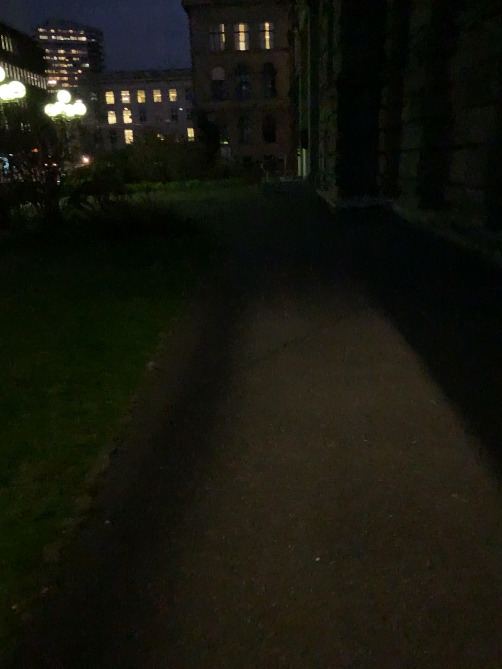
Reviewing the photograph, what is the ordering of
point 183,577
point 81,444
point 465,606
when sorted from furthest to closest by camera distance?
point 81,444, point 183,577, point 465,606

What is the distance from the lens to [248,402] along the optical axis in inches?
127

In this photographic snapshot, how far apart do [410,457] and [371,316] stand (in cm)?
228

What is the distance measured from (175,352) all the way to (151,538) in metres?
2.05

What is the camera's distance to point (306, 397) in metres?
3.26

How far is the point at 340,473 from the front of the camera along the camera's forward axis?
2492 mm

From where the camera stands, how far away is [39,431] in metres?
2.97

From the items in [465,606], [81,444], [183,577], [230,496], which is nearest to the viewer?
[465,606]

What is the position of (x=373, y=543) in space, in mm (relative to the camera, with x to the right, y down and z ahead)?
(458, 799, 2045)

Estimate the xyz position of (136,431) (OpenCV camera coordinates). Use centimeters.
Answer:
(-61, 56, 297)

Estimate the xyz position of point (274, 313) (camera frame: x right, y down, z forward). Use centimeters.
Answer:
(22, -12, 492)

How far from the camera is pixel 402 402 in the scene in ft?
10.3

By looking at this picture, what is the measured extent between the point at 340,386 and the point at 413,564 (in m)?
1.51

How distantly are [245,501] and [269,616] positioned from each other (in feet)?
1.99

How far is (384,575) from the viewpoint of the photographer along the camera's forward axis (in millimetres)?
1896

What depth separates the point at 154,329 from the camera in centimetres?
463

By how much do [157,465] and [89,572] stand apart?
0.70 meters

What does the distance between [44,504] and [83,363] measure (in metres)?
1.65

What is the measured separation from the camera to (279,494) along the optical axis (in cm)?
237

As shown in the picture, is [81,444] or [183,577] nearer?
[183,577]

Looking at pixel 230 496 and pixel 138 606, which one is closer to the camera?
pixel 138 606

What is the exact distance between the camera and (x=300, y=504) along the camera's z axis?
229 cm
